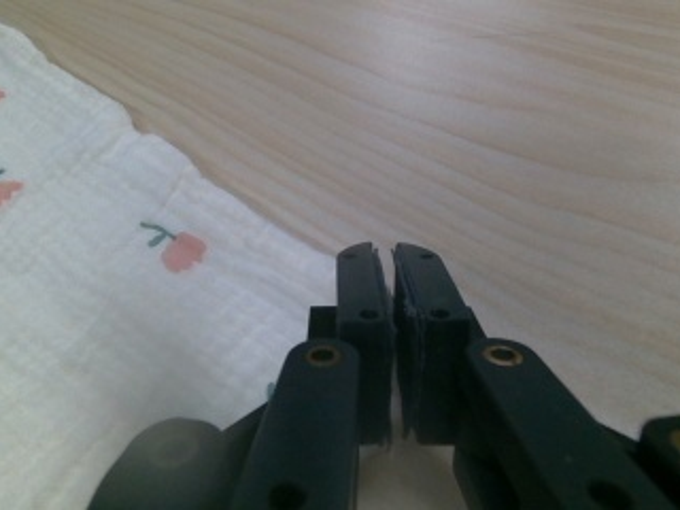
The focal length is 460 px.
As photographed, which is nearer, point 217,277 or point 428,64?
point 217,277

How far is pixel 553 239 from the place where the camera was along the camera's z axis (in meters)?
0.126

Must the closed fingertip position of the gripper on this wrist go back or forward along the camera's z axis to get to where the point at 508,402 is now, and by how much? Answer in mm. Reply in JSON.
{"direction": "back", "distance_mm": 54}

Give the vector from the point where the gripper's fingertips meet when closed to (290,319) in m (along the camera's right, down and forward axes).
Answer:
(-0.023, 0.011, 0.013)

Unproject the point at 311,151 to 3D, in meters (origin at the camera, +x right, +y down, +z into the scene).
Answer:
(-0.010, -0.036, 0.159)

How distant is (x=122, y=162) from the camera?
0.173 meters

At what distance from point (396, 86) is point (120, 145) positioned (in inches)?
4.25

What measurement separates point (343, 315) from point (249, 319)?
57mm

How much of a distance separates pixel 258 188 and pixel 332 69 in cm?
6.3

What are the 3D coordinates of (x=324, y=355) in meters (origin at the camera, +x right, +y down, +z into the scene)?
(-0.002, 0.016, 0.072)

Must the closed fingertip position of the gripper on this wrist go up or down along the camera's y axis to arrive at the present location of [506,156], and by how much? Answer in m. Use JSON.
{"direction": "up", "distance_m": 0.037}

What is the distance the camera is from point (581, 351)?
109mm

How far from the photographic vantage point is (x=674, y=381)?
4.00 inches

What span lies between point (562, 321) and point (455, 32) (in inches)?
4.94

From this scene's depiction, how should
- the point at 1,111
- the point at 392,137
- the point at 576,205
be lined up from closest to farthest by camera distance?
1. the point at 576,205
2. the point at 392,137
3. the point at 1,111

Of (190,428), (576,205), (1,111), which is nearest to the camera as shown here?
(190,428)

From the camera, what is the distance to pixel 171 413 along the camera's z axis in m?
0.117

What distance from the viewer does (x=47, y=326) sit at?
13.8 centimetres

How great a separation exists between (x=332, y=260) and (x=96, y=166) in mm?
104

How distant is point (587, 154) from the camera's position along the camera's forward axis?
0.457 ft

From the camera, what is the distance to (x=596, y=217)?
0.417 ft

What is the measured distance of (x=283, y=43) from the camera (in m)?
0.198

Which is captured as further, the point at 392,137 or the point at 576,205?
the point at 392,137

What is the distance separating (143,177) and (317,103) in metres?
0.069

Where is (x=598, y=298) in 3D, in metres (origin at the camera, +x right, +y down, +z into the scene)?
(0.065, 0.011, 0.115)

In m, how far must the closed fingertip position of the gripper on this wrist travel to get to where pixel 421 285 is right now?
0.028

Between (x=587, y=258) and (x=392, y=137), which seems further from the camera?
(x=392, y=137)
